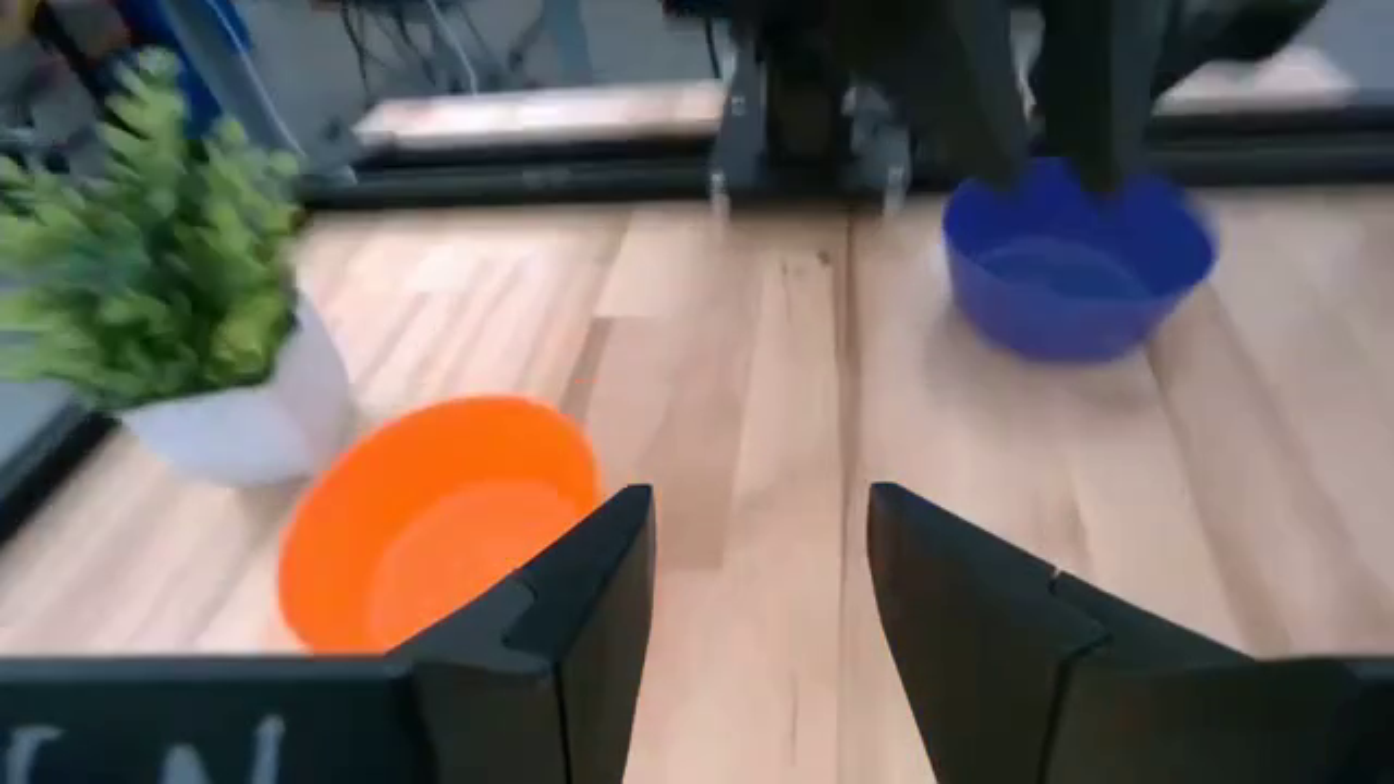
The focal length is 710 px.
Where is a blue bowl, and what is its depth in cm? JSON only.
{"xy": [1077, 264], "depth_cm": 37.8}
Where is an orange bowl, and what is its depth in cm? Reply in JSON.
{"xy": [451, 497], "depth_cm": 31.0}
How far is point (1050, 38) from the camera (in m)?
0.187
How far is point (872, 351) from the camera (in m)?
0.359
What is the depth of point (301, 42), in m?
3.082
